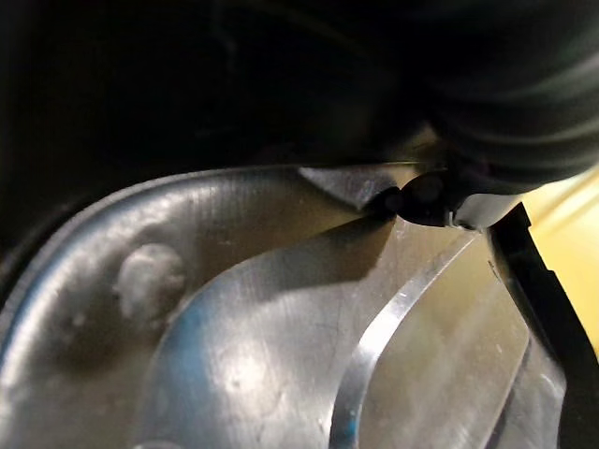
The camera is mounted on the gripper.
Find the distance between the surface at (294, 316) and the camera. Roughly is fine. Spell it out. Ninety-four millimetres.
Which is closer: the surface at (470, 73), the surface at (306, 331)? The surface at (470, 73).
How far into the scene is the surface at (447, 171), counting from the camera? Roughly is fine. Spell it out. Ninety-two millimetres.
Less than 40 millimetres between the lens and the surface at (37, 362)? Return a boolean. False
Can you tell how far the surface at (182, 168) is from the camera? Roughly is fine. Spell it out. Seventy-three millimetres.
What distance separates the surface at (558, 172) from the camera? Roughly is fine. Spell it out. Sixty-five millimetres.
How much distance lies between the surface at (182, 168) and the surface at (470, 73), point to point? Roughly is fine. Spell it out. Sixty-nine millimetres.
